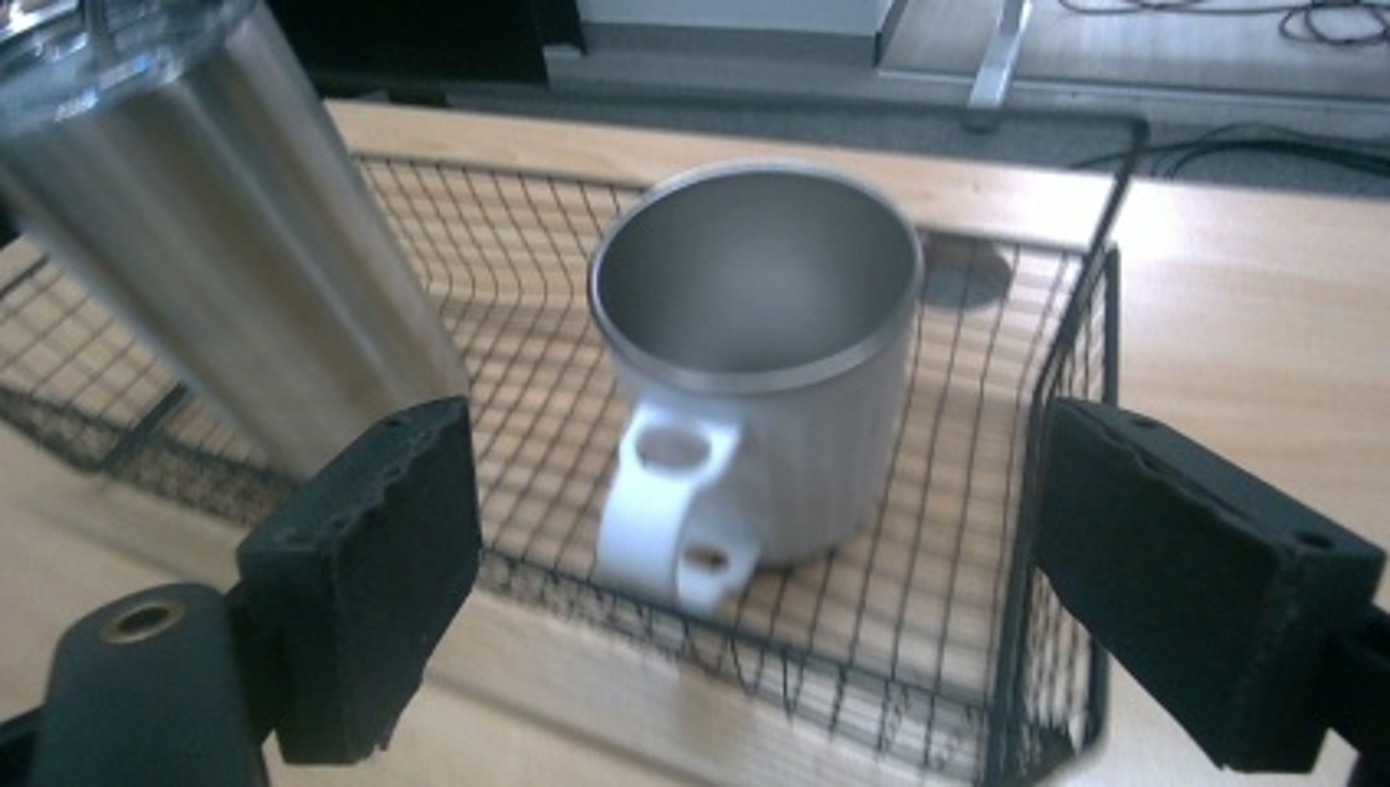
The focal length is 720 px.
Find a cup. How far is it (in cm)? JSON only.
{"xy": [755, 270], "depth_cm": 23.1}
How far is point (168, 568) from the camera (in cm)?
27.4
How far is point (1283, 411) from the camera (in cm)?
25.1
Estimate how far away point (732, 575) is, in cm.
22.5
